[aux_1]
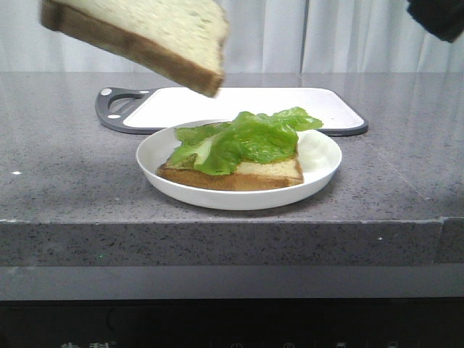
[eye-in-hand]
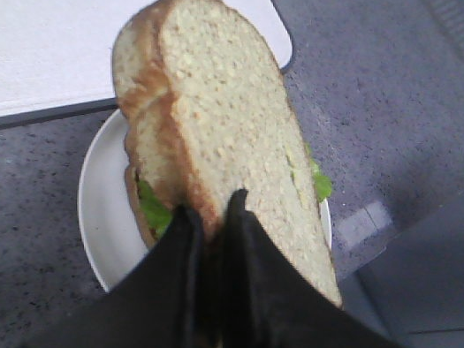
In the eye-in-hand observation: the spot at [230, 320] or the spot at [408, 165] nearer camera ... The spot at [230, 320]
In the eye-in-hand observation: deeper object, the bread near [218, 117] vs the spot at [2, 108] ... The spot at [2, 108]
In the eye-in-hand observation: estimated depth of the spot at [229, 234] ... 4 inches
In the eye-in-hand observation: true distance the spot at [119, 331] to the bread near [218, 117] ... 3 inches
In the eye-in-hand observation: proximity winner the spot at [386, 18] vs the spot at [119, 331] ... The spot at [119, 331]
